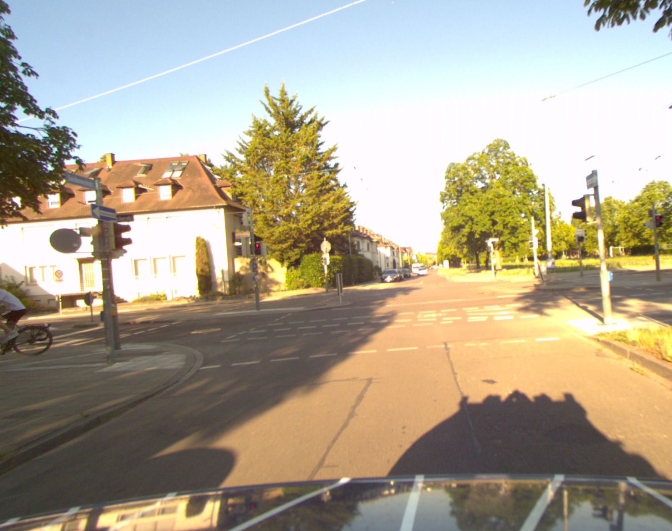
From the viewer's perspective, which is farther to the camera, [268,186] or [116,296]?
[116,296]

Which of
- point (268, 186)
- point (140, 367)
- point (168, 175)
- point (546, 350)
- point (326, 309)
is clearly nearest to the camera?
point (546, 350)

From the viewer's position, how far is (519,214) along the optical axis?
34775 millimetres

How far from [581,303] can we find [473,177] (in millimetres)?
27953

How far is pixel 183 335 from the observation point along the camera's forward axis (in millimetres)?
14597

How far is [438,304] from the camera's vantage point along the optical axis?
54.9ft

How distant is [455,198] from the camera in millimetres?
38858

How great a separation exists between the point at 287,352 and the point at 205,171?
33.9 meters

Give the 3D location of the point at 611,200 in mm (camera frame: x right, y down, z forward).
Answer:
(47448, -11315, 63085)

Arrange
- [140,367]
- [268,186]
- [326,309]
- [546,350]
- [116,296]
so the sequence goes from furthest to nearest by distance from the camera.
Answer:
[116,296] → [268,186] → [326,309] → [140,367] → [546,350]

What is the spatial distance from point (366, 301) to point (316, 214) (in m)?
13.5

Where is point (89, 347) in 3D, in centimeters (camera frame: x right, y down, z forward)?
(-712, 247, 1416)

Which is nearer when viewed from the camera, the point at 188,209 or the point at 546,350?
the point at 546,350

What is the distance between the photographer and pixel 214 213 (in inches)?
1412

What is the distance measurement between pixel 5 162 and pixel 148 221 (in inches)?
1095

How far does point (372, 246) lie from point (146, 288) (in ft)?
149

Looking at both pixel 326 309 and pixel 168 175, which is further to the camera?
pixel 168 175

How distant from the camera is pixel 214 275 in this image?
3589 cm

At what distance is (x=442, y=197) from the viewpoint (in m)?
41.4

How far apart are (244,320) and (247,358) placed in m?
8.18

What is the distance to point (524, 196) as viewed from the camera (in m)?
34.7

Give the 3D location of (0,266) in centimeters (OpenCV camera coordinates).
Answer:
(-2603, 9, 3949)

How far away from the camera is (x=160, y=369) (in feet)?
29.8
